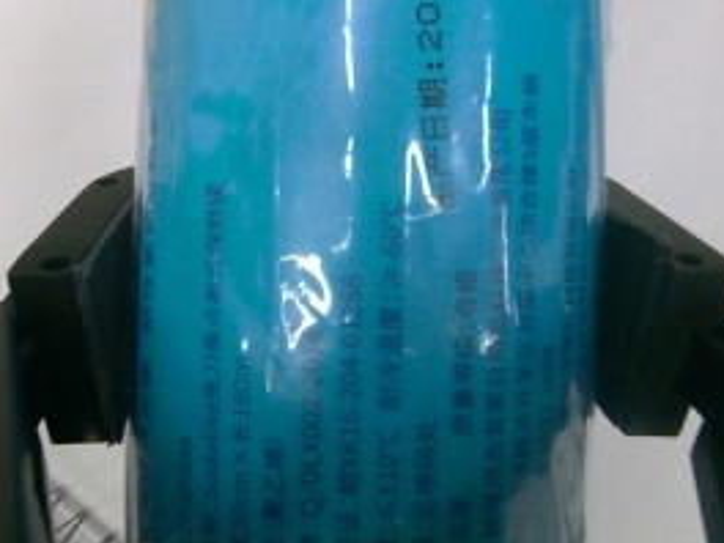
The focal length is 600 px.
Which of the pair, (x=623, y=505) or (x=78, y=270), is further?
(x=623, y=505)

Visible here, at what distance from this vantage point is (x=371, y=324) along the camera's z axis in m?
0.07

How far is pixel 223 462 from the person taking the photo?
71mm

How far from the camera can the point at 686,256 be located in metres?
0.08

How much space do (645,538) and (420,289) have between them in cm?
20.4

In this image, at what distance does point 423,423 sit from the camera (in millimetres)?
71

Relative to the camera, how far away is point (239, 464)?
0.232 feet

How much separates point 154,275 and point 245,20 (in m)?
0.03

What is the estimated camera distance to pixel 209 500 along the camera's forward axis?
0.07m

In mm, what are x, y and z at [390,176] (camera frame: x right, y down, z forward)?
(3, -11, 69)

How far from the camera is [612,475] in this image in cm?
22.7

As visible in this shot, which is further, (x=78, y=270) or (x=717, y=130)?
(x=717, y=130)

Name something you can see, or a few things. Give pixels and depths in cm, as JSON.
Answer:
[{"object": "blue roll", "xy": [368, 272], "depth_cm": 6.9}]

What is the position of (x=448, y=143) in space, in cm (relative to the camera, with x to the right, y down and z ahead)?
(1.0, -1.5, 7.0)

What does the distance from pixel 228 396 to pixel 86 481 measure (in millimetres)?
179

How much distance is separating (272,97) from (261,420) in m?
0.04

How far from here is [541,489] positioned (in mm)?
78
